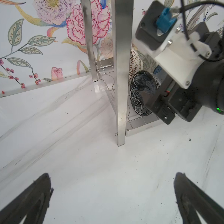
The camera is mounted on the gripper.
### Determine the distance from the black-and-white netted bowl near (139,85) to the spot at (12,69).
0.462 metres

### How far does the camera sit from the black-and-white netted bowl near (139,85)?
0.373 metres

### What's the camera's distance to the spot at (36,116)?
0.415 metres

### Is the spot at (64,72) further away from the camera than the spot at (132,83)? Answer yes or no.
yes

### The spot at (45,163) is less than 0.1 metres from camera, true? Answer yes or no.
no

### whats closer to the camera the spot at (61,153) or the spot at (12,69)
the spot at (61,153)

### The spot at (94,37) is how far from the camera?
0.475 metres

